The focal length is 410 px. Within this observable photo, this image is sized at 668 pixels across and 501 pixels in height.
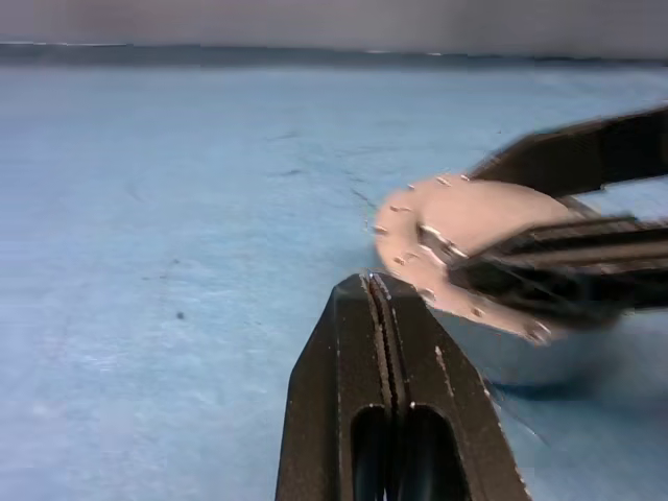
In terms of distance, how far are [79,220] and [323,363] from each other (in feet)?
0.644

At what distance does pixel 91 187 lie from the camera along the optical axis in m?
0.240

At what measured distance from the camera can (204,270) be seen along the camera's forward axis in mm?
184

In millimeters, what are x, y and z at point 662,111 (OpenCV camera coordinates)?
(115, -50, 141)

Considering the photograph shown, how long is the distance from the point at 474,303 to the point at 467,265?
0.012 m

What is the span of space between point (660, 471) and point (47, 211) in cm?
28.3

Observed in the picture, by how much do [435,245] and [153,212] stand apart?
15.6cm

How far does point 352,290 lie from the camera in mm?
86

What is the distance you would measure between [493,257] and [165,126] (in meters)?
0.287

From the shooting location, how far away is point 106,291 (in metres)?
0.169

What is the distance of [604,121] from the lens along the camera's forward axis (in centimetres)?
15.0

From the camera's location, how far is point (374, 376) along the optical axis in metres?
0.065

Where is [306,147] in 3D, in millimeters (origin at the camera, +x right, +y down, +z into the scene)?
(-20, -78, 302)

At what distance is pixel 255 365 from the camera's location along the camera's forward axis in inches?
5.66

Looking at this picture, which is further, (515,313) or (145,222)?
(145,222)

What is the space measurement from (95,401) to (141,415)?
0.017 metres

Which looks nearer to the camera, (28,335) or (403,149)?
(28,335)

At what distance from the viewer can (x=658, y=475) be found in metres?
0.121

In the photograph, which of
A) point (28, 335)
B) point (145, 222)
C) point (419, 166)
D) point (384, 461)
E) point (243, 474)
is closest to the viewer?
point (384, 461)

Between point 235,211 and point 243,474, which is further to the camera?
point 235,211

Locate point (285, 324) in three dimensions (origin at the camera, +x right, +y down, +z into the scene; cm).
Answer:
(-1.9, 2.8, 16.1)

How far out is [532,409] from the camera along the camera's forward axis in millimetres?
135

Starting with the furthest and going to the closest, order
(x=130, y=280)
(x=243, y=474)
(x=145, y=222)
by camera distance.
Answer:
(x=145, y=222), (x=130, y=280), (x=243, y=474)
